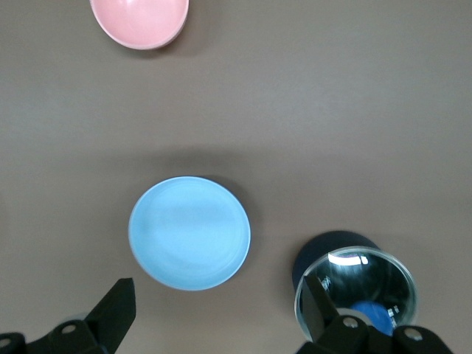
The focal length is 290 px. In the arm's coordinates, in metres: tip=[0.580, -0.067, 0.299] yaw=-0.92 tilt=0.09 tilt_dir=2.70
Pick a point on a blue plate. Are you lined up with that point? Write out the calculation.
Blue plate: pixel (190, 230)
Going straight down, the gripper lands at: (245, 184)
Offset right in the image ≈ -0.094 m
Offset up in the image ≈ -0.078 m
Image right, in the arm's axes = (cos(yaw), sin(yaw)) = (cos(-0.92), sin(-0.92)) = (0.606, -0.796)
Image up, in the arm's axes = (-sin(yaw), cos(yaw)) = (0.796, 0.606)
Move = offset right × image right + offset up × image up = -0.094 × (0.606, -0.796) + (-0.078) × (0.796, 0.606) = (-0.119, 0.028) m
New position = tip + move = (0.580, -0.067) + (-0.119, 0.028) = (0.461, -0.039) m
Length of the move = √((-0.119)² + 0.028²) = 0.122 m
Lined up (within 0.02 m)? 0.122 ≥ 0.02, so no
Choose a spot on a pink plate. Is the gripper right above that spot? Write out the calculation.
Pink plate: pixel (138, 23)
Going straight down, the gripper lands at: (245, 184)
Offset right in the image ≈ -0.154 m
Offset up in the image ≈ 0.247 m
Image right, in the arm's axes = (cos(yaw), sin(yaw)) = (cos(-0.92), sin(-0.92)) = (0.606, -0.796)
Image up, in the arm's axes = (-sin(yaw), cos(yaw)) = (0.796, 0.606)
Move = offset right × image right + offset up × image up = -0.154 × (0.606, -0.796) + 0.247 × (0.796, 0.606) = (0.103, 0.272) m
New position = tip + move = (0.580, -0.067) + (0.103, 0.272) = (0.683, 0.205) m
Length of the move = √(0.103² + 0.272²) = 0.291 m
Lined up (within 0.02 m)? 0.291 ≥ 0.02, so no
